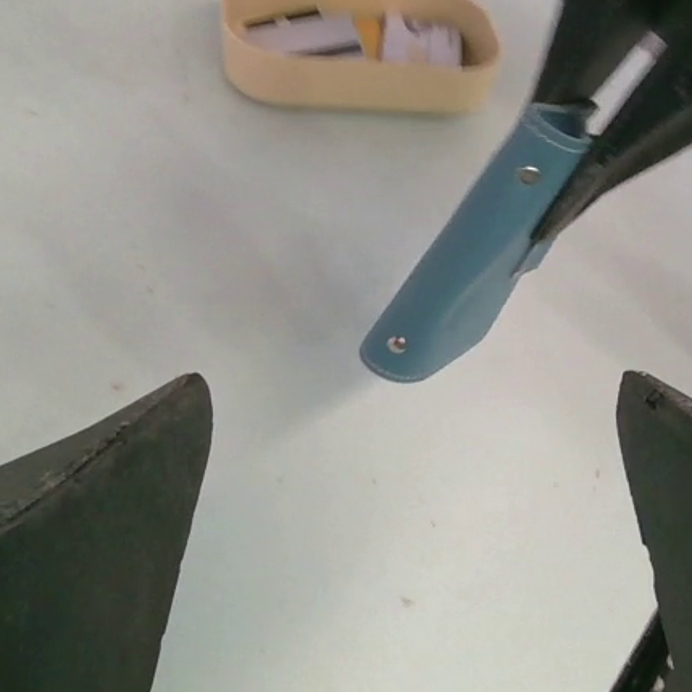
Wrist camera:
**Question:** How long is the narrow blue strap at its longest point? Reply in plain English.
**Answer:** It's 4.4 inches long.

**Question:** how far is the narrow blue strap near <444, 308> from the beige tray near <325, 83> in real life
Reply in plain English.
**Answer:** Roughly 10.4 inches in a straight line.

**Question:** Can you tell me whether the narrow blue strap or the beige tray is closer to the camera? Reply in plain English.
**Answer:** Going with the narrow blue strap.

